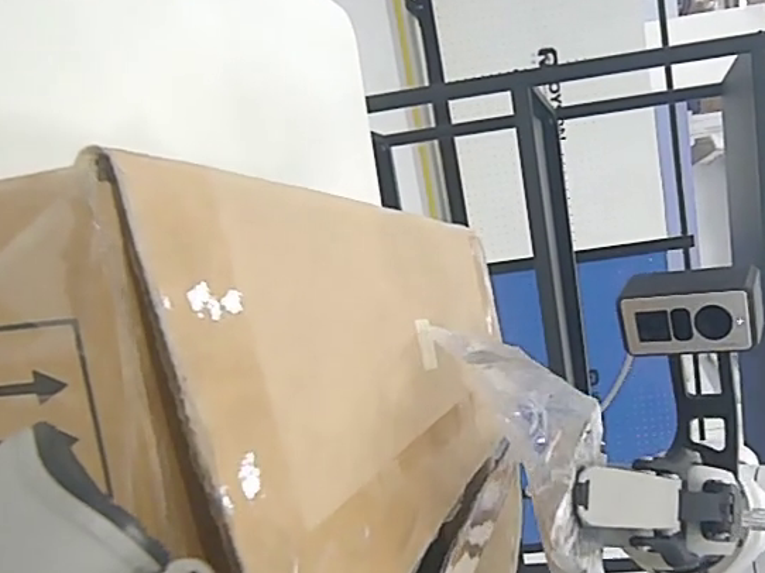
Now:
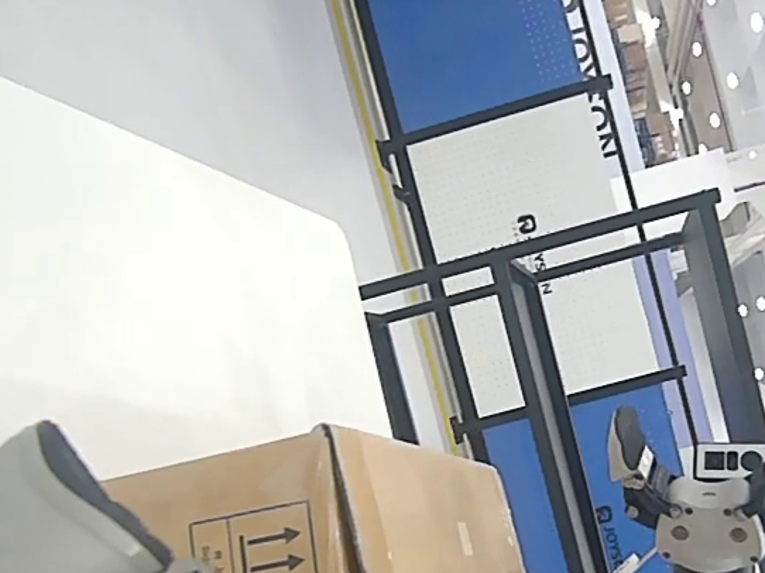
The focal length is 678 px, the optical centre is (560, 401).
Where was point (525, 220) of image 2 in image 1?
[546, 54]
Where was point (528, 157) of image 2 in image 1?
out of view
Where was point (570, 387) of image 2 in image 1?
[579, 242]
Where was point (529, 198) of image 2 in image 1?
[553, 29]
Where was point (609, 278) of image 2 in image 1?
[629, 127]
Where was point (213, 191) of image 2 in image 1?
out of view
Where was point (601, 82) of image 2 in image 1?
out of view
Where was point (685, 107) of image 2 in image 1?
out of view
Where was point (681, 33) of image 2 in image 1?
out of view
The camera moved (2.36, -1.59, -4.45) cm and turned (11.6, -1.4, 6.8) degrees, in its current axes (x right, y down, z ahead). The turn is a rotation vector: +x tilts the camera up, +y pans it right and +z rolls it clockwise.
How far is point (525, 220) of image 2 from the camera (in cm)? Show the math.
Match in image 1: (546, 54)
Lens distortion: small
Without the rotation = (546, 54) rotated by (-11.6, 1.4, -6.8) degrees = (533, 216)
Parallax in x = 533 - 525 = 8 px, too small to triangulate
Depth by eye ≈ 320.1 cm
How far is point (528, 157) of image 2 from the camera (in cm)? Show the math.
Match in image 1: out of view, so can't triangulate
Depth by eye ≈ 318.5 cm
